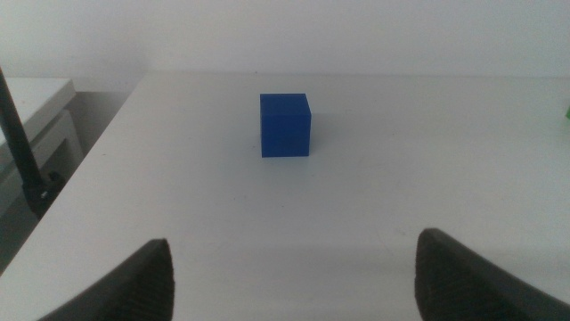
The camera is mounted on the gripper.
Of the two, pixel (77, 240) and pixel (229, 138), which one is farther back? Pixel (229, 138) is farther.
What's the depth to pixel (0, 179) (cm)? The depth is 43.1 centimeters.
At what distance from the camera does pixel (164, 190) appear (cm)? Estimated at 38.9 centimeters.
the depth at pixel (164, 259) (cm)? It's about 11.0 centimeters away.
